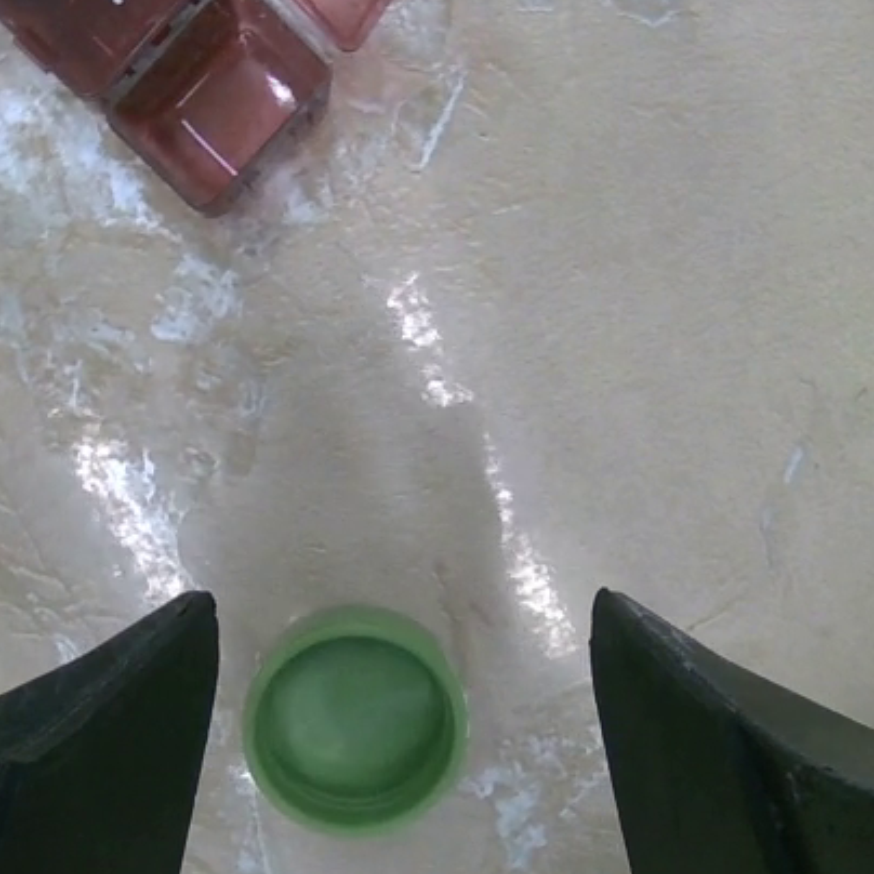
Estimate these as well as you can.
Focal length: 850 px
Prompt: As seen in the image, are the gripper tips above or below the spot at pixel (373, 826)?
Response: above

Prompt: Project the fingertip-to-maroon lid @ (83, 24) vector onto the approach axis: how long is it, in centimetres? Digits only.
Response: 8.6

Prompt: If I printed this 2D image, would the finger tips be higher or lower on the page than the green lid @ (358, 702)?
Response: higher

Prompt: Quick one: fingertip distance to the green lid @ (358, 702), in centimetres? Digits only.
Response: 5.8

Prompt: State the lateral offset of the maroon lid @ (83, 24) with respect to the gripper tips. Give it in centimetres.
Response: left: 5.9

